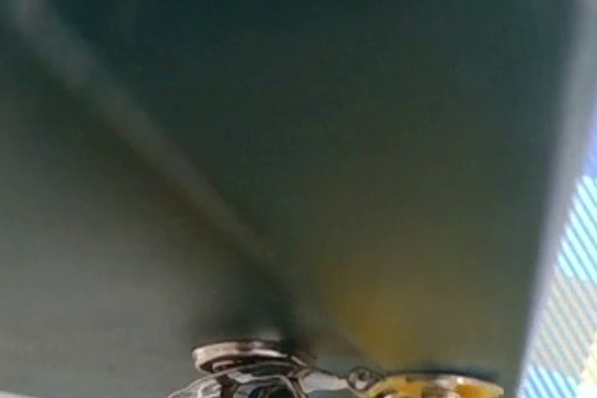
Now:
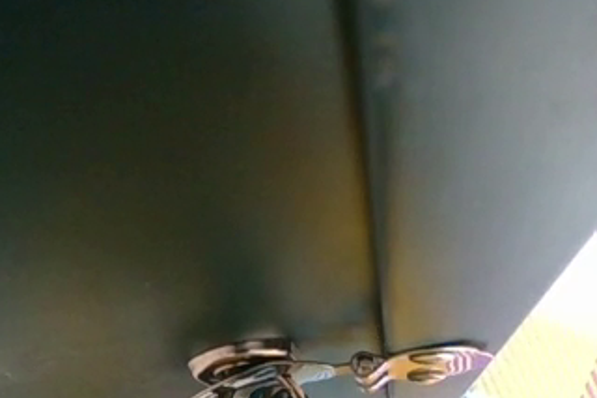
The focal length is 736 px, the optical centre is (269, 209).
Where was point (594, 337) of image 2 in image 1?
out of view
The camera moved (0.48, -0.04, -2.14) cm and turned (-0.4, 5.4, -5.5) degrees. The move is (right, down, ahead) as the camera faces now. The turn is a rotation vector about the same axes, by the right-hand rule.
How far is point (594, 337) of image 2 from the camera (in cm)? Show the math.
Match in image 1: out of view, so can't triangulate
Depth by eye ~ 66.1 cm
